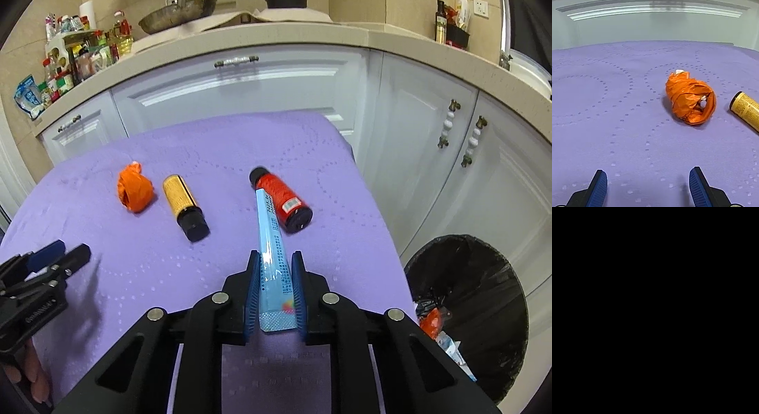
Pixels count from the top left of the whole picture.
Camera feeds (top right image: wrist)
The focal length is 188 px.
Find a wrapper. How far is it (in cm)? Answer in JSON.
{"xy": [690, 101], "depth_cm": 16.5}
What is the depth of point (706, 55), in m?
0.293
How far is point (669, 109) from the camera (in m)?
0.198
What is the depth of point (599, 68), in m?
0.258
